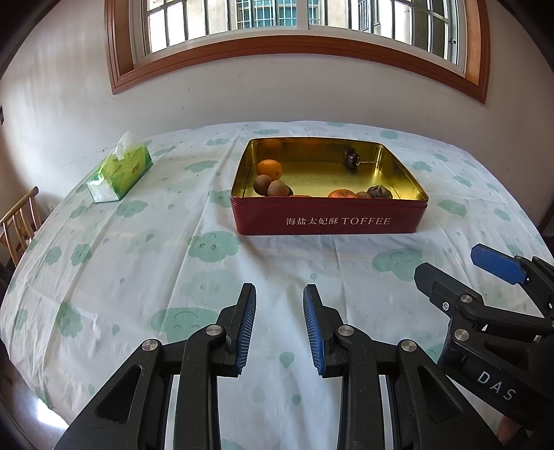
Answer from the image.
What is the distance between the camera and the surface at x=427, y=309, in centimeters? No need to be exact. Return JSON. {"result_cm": 17}
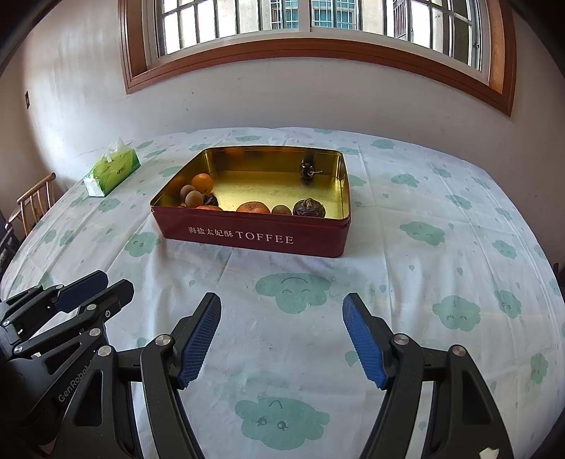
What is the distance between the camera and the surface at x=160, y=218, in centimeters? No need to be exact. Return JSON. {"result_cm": 24}
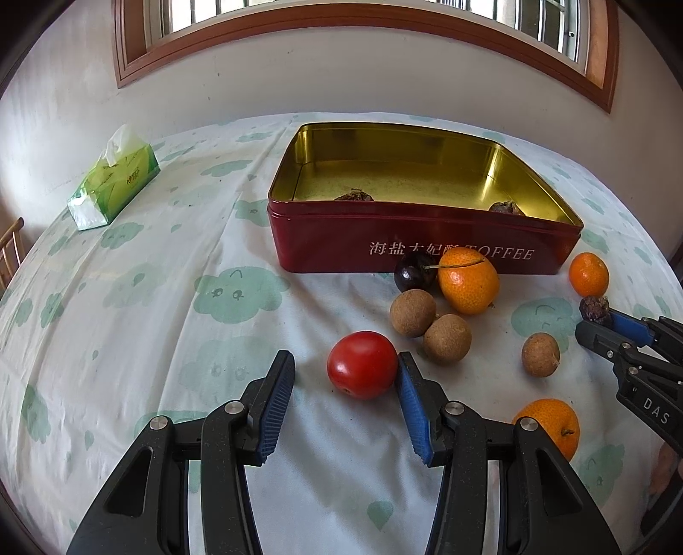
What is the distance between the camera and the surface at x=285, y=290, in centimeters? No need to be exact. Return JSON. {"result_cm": 16}
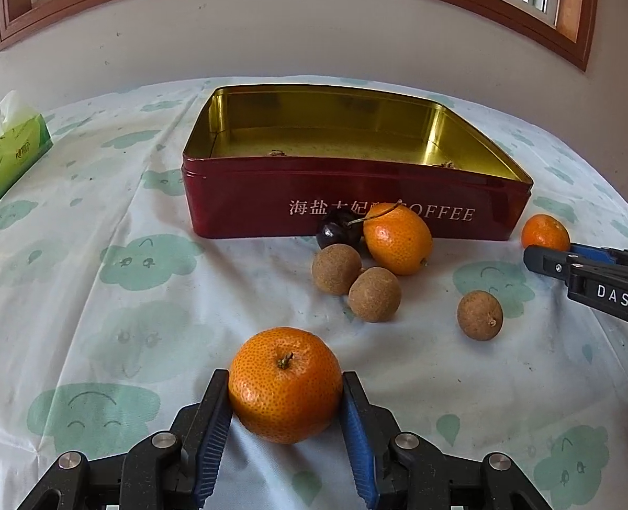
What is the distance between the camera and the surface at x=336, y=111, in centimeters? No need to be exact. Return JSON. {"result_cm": 31}
